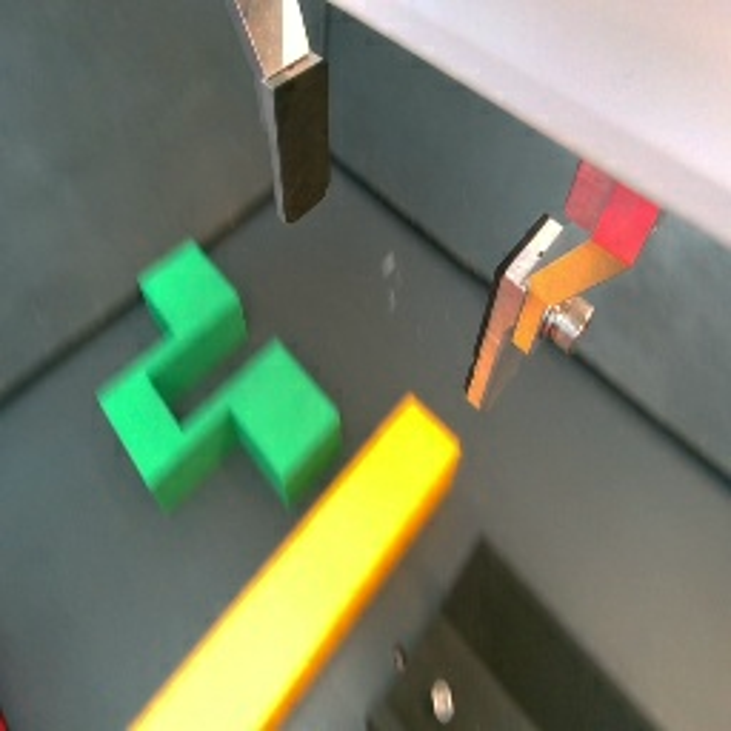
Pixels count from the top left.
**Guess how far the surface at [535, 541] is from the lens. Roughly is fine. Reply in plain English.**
The surface at [535, 541] appears at a camera distance of 265 mm.

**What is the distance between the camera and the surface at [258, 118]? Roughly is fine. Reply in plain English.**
The surface at [258, 118] has a depth from the camera of 389 mm.

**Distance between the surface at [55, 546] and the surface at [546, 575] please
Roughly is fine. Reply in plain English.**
The vector from the surface at [55, 546] to the surface at [546, 575] has a length of 285 mm.

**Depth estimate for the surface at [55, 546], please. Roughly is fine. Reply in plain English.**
The camera is separated from the surface at [55, 546] by 259 mm.

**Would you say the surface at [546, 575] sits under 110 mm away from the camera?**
no

